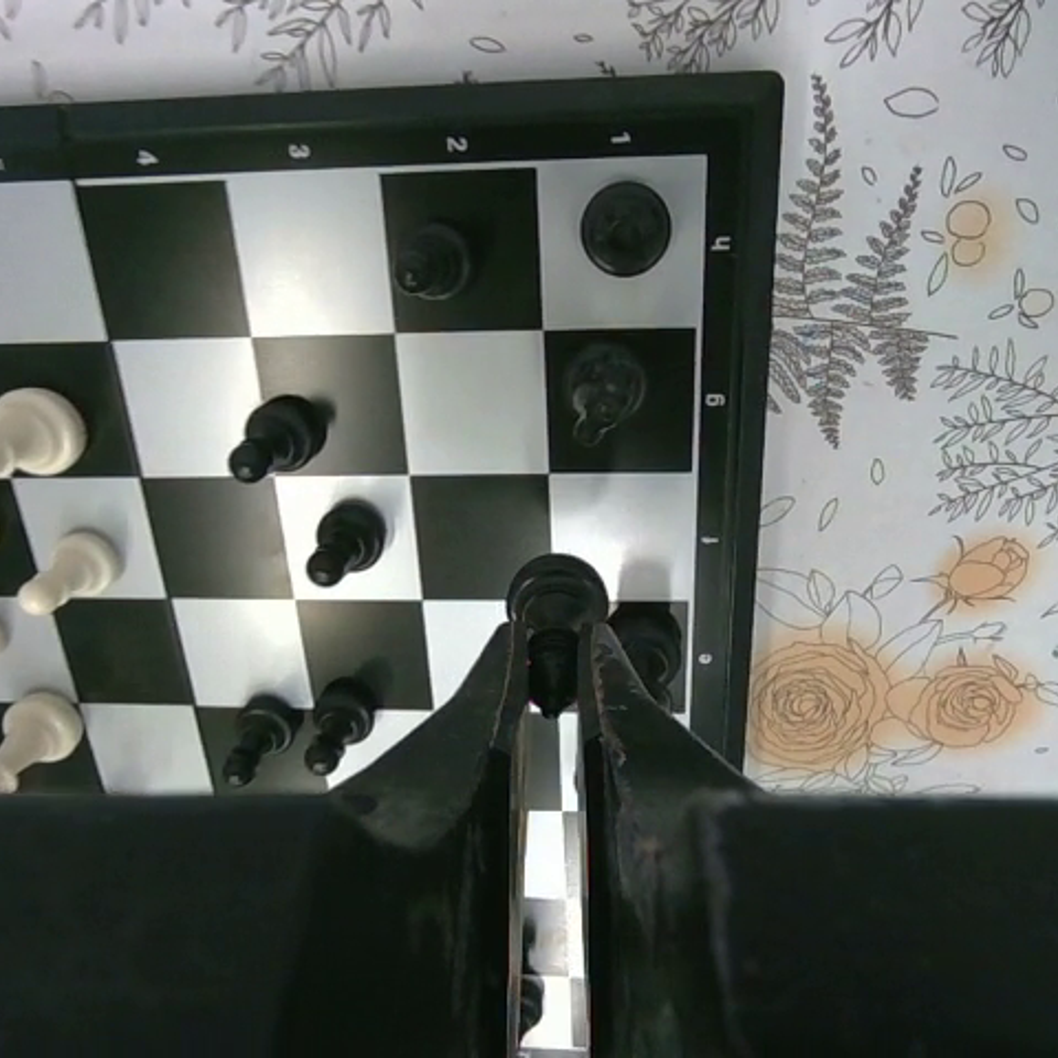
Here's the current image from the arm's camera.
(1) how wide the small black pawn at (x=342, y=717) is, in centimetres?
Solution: 1.4
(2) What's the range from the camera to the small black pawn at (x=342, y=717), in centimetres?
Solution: 21.3
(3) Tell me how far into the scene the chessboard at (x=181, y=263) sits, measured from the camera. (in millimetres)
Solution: 180
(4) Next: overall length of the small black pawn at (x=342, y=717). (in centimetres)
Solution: 2.6
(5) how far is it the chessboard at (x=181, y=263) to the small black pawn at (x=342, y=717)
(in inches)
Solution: 4.3
